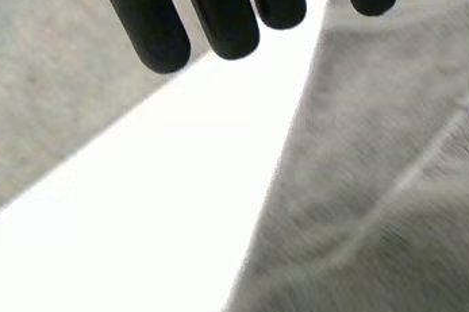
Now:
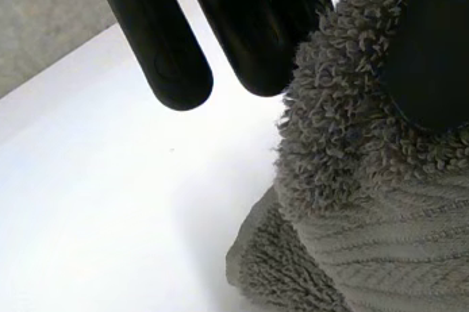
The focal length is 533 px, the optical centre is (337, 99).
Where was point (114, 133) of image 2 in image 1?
[88, 292]
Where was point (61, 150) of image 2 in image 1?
out of view
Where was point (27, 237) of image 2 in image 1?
out of view
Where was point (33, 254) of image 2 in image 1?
out of view
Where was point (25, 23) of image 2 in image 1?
[4, 170]
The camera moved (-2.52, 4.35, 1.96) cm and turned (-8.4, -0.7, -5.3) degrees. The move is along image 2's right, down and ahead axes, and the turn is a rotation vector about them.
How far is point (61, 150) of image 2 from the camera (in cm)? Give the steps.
Same point in image 1: out of view, so can't triangulate
Estimated depth ≈ 40.8 cm
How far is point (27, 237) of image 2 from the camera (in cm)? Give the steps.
Same point in image 1: out of view, so can't triangulate
Estimated depth ≈ 33.2 cm
